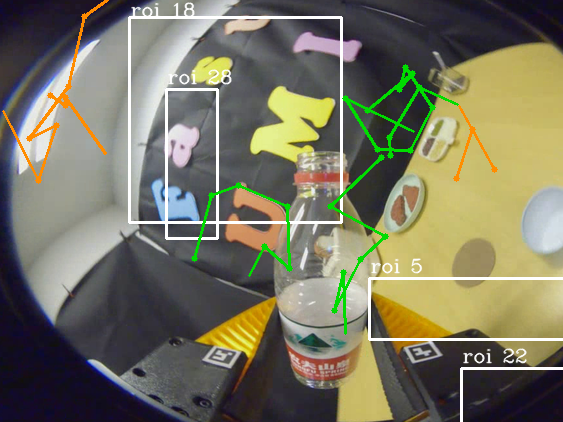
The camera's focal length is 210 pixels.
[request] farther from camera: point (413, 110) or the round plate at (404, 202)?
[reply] Point (413, 110)
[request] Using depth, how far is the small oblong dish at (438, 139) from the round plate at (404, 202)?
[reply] 24.1 centimeters
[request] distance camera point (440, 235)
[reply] 36.2 centimeters
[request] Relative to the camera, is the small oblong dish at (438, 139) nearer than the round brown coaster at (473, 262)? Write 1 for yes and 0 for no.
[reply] 0
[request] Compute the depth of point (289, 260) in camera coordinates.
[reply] 10.7 centimeters
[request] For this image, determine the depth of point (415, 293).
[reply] 36.2 centimeters
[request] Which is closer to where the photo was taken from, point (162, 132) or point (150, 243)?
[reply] Point (162, 132)
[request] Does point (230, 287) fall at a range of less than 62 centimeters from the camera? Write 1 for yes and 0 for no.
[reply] 0
